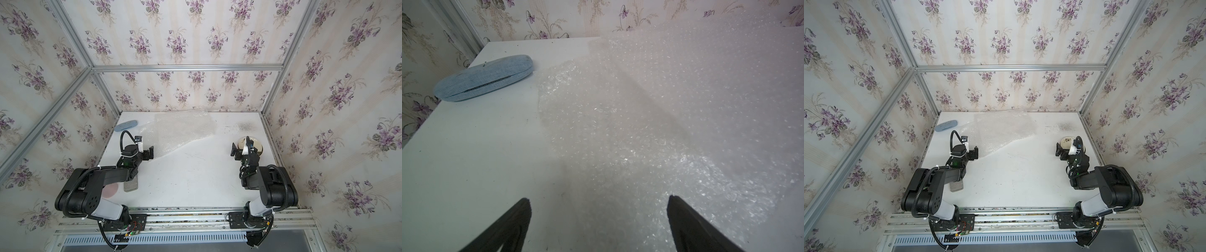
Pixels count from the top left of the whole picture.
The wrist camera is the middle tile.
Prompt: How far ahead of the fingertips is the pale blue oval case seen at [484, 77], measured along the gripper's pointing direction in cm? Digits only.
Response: 19.4

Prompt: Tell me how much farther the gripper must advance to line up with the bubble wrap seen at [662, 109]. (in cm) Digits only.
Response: 13.9

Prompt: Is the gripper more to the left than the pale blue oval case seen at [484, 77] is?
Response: Nope.

